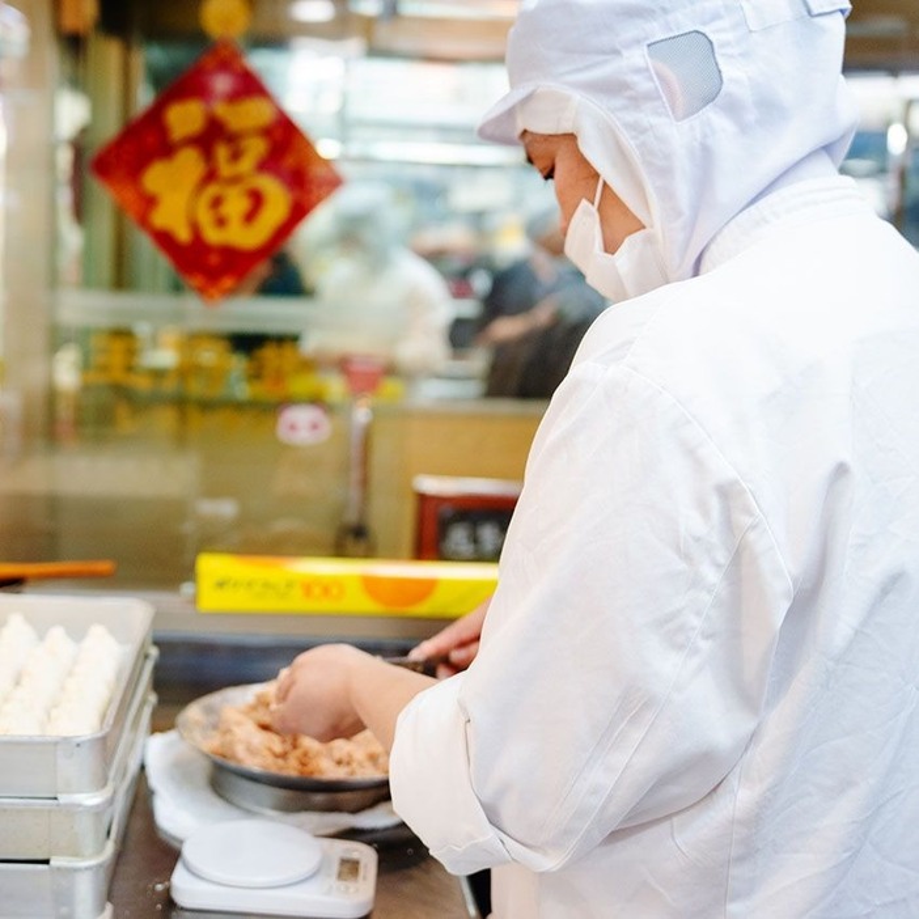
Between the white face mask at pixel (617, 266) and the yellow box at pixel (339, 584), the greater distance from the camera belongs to the yellow box.
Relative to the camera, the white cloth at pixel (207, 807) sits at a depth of two hundred twelve centimetres.
